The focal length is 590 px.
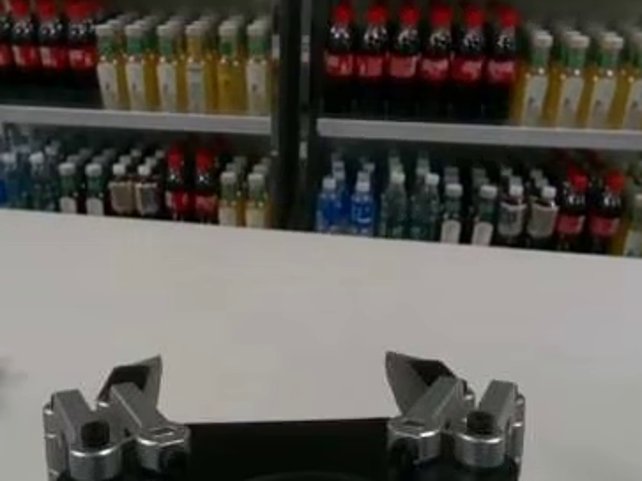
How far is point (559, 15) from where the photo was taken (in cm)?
151.7

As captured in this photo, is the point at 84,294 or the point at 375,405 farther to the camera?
the point at 84,294

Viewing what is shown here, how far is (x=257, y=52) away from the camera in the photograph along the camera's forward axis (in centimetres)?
135.9

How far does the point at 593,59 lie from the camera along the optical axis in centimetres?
131.9

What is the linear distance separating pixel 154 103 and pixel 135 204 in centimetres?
26.1

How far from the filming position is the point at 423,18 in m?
1.339

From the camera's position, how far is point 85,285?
518 mm

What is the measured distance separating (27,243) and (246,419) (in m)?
0.351

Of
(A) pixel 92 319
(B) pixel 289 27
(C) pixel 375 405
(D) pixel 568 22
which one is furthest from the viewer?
(D) pixel 568 22

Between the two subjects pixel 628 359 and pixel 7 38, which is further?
pixel 7 38

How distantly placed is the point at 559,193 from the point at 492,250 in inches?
35.56

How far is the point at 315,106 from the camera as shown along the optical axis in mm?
1374

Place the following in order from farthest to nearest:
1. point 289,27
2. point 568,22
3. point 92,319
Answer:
point 568,22
point 289,27
point 92,319

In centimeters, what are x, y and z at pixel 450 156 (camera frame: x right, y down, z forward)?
(34.1, -22.1, 160.2)

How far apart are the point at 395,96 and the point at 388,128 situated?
82mm

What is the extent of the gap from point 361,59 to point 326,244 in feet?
2.750

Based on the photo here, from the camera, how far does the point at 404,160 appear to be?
1574 millimetres

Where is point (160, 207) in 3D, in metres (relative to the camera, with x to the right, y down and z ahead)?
(-0.418, -0.083, 1.506)

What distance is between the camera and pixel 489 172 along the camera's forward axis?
154.9cm

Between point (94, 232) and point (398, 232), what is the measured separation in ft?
3.109

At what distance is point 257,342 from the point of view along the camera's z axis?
0.454 metres

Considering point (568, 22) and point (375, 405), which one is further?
point (568, 22)

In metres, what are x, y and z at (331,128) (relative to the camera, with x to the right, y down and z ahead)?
(0.022, -0.253, 1.361)
